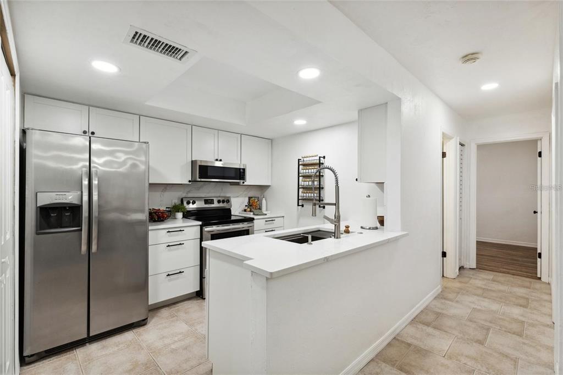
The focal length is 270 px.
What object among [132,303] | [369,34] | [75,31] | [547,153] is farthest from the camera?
[547,153]

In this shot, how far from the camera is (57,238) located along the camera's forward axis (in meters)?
2.12

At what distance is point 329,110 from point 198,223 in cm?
197

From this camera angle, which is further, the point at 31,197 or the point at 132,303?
the point at 132,303

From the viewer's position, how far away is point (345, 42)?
1.81 metres

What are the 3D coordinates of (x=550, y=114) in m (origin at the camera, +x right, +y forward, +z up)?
(3.60, 3.66, 0.98)

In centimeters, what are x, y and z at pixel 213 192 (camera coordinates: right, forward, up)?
(-104, 416, -7)

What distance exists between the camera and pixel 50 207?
2094 millimetres

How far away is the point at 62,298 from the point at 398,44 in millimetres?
3299

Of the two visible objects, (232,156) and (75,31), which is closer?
(75,31)

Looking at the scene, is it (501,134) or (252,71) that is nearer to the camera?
(252,71)

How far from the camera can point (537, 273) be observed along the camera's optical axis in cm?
383

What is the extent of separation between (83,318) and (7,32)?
208 cm

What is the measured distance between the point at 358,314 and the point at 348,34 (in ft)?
6.30

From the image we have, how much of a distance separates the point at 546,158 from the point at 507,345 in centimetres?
273

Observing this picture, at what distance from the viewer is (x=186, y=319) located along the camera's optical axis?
2.71 metres

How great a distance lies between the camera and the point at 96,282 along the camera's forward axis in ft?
7.59

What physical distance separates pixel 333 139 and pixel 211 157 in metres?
1.71

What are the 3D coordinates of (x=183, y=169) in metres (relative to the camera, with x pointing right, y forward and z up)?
(-1.26, 3.50, 0.23)

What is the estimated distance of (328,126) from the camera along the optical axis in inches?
150

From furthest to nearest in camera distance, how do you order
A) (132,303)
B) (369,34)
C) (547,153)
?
(547,153)
(132,303)
(369,34)

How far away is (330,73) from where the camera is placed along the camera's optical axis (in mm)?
2076

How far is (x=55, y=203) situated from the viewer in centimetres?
210
